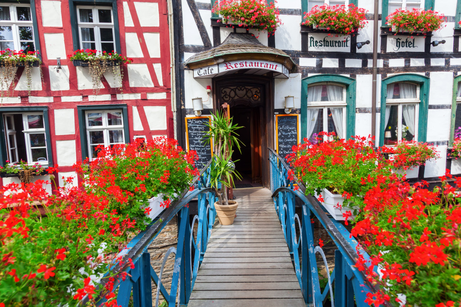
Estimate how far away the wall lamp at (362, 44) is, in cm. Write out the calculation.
Edge pixels: (356, 45), (370, 42)
Actual span: about 33.8 cm
Span in the image = sqrt((370 - 356)^2 + (45 - 42)^2) = 14 px
Focal length: about 260 px
Distance from the camera = focal length * actual span / span in the image = 260 * 33.8 / 14 = 627.7 cm
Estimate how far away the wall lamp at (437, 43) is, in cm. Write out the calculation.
Edge pixels: (431, 44), (445, 40)
Actual span: about 35.5 cm
Span in the image = sqrt((445 - 431)^2 + (44 - 40)^2) = 15 px
Distance from the camera = focal length * actual span / span in the image = 260 * 35.5 / 15 = 615.3 cm
